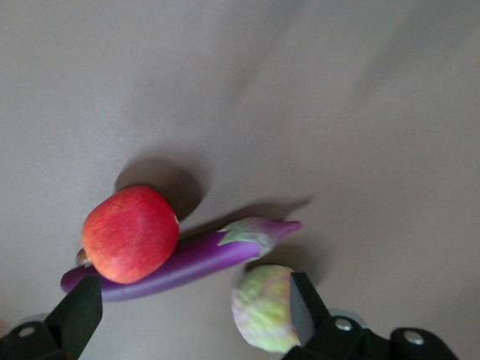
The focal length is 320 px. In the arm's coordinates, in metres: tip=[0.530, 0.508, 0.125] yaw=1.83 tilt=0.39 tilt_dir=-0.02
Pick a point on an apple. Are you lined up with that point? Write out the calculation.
Apple: at (129, 235)
Where the gripper would land: (218, 166)
Gap right in the picture ≈ -0.057 m
Gap up in the picture ≈ -0.021 m
Picture right, in the arm's axes = (cos(yaw), sin(yaw)) = (cos(1.83), sin(1.83)) = (-0.256, 0.967)
Picture up, in the arm's axes = (-sin(yaw), cos(yaw)) = (-0.967, -0.256)
Move = gap right · picture right + gap up · picture up = -0.057 · (-0.256, 0.967) + (-0.021) · (-0.967, -0.256) = (0.035, -0.050) m
Goal = tip + move = (0.530, 0.508) + (0.035, -0.050) = (0.565, 0.458) m
Distance to move = √(0.035² + (-0.050)²) = 0.061 m
Lined up (within 0.02 m)? 0.061 ≥ 0.02, so no
